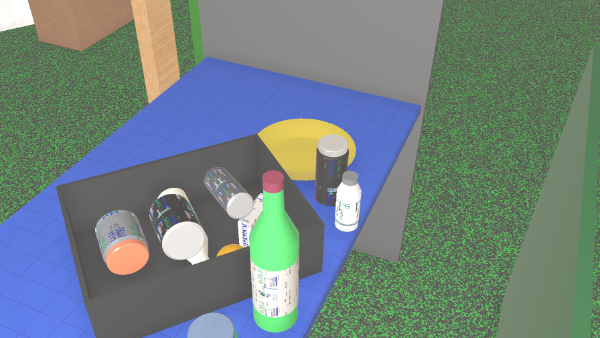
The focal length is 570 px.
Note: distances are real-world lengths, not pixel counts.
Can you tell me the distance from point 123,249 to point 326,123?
1.987 ft

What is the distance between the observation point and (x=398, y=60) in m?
1.47

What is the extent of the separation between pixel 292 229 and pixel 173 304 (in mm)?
247

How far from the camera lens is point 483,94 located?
2.75 metres

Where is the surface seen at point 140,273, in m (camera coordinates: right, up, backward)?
(-0.290, -0.190, -1.047)

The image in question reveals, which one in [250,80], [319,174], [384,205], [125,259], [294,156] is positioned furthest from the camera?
[384,205]

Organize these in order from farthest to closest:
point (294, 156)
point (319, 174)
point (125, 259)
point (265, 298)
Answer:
point (294, 156) > point (319, 174) > point (125, 259) > point (265, 298)

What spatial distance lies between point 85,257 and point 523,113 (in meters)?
2.14

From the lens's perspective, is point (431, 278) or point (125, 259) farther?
point (431, 278)

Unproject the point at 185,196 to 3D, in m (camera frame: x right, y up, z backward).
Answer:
(-0.228, -0.055, -1.139)

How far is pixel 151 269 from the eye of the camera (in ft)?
3.46

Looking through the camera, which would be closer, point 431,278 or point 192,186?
point 192,186

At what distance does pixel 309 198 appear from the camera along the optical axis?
1.22 m

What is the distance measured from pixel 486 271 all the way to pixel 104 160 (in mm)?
1242

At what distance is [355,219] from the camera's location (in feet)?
3.71

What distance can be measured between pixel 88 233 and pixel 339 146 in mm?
519

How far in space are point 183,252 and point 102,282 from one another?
0.18 m

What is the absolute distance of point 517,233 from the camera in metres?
2.01

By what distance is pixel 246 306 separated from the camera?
99.5cm

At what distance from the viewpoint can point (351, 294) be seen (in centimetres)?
178.6

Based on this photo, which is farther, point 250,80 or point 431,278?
point 431,278

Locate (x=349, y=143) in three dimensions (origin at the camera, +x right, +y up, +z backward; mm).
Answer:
(115, 59, -1345)

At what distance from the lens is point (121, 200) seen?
1130mm
